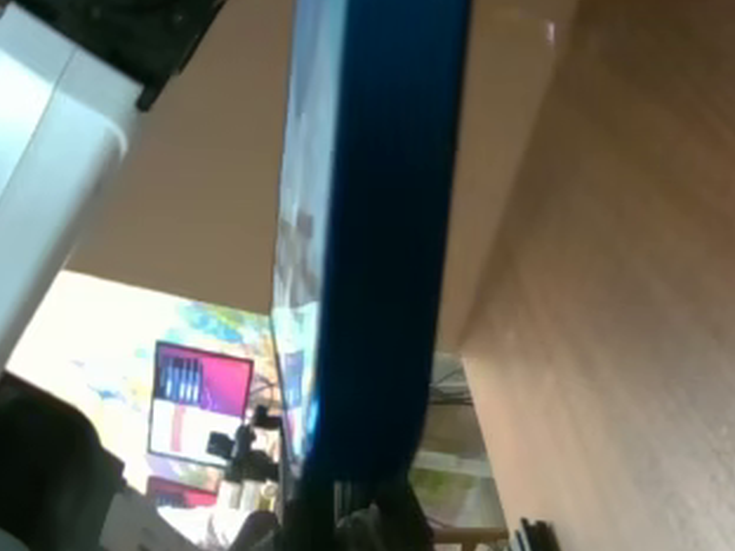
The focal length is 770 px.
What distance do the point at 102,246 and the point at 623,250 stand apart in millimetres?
581

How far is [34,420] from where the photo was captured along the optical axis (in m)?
0.352

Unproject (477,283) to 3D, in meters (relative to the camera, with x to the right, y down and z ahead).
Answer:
(0.127, 0.010, 0.911)

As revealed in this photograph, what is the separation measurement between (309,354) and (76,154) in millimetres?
231

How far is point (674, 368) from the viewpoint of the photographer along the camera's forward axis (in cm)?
48.5

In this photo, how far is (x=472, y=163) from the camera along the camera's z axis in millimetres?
839

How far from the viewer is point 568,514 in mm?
583

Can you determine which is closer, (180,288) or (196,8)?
(196,8)

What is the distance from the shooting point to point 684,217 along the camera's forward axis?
505mm

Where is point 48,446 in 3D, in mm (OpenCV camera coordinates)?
(-148, 79, 345)

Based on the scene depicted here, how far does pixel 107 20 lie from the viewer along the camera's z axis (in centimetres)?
23.5

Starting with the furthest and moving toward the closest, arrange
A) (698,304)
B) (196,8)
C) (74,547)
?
(698,304)
(74,547)
(196,8)

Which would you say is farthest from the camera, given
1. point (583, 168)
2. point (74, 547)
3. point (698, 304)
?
point (583, 168)

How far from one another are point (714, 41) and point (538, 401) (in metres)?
0.325

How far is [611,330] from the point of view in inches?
22.60

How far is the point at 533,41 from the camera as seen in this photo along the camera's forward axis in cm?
77.4

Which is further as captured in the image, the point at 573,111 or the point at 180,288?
the point at 180,288

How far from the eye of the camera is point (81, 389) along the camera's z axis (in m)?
2.845

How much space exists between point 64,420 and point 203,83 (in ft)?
1.705

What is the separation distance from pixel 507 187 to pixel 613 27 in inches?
8.74

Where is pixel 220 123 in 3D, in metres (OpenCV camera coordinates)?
(-0.161, -0.165, 0.822)

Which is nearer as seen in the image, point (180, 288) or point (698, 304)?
point (698, 304)

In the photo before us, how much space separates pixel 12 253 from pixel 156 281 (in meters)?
0.646
